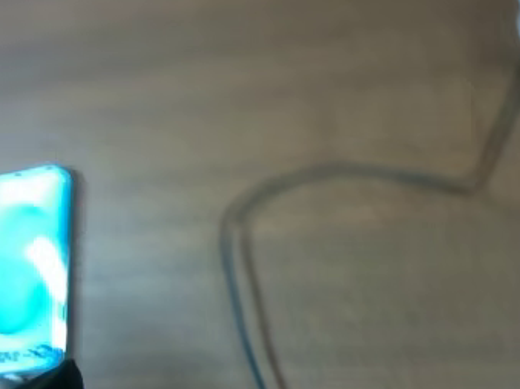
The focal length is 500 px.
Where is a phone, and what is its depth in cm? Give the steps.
Location: (23, 218)
Opposite edges: (15, 374), (22, 170)
Size in the image = sqrt((22 - 15)^2 + (374 - 170)^2) = 204 px
Actual size ≈ 14.6 cm
Depth = focal length * actual size / size in the image = 500 * 14.6 / 204 = 35.8 cm
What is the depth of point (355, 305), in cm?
31.4
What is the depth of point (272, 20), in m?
0.40
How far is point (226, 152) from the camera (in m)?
0.36
